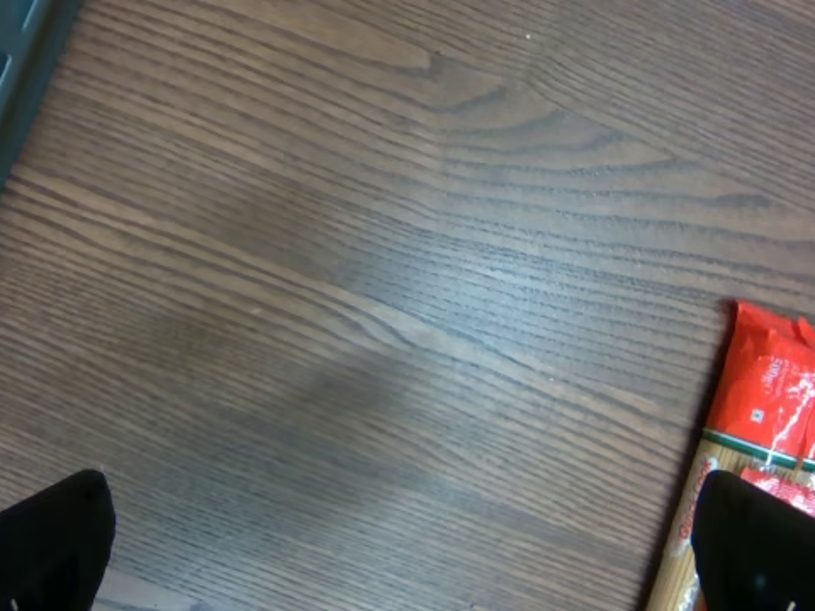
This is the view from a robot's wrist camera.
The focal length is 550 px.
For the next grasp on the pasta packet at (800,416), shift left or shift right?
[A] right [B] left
[A]
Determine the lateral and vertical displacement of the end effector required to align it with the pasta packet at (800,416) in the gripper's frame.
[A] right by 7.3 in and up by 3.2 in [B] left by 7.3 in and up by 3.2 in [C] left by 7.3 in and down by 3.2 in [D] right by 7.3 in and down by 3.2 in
[D]
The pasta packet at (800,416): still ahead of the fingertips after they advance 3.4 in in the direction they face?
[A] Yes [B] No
[A]
